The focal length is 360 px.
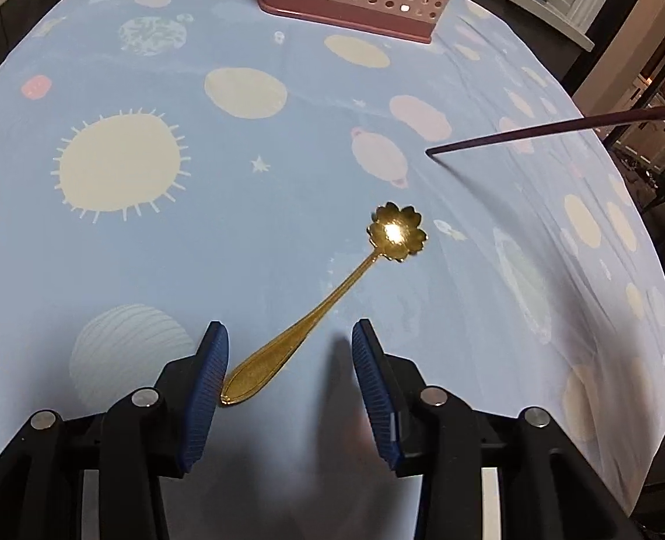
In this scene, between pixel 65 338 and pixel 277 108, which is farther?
pixel 277 108

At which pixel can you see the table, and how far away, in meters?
(148, 230), 0.131 meters

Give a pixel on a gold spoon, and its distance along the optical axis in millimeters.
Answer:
(335, 300), 145 millimeters

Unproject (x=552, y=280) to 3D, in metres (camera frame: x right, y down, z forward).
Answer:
(0.142, 0.010, 0.200)

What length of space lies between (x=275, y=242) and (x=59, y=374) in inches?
3.98

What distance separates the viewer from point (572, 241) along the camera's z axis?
0.231 m

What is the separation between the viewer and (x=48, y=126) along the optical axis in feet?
0.428

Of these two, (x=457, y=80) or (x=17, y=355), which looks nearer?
(x=17, y=355)

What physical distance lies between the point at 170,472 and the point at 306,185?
0.447ft

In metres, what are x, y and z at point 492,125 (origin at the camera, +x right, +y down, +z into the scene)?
(0.138, -0.117, 0.263)

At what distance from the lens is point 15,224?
0.108 m

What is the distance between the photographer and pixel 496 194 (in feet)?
0.713

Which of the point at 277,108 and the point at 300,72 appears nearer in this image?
the point at 277,108

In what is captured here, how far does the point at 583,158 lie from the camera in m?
0.319

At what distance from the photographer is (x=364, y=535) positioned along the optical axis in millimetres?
106

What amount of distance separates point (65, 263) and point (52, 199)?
3.4 centimetres

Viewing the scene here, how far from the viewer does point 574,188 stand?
27.2 centimetres

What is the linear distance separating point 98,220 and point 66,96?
92 millimetres

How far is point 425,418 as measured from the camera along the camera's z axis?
0.079 m
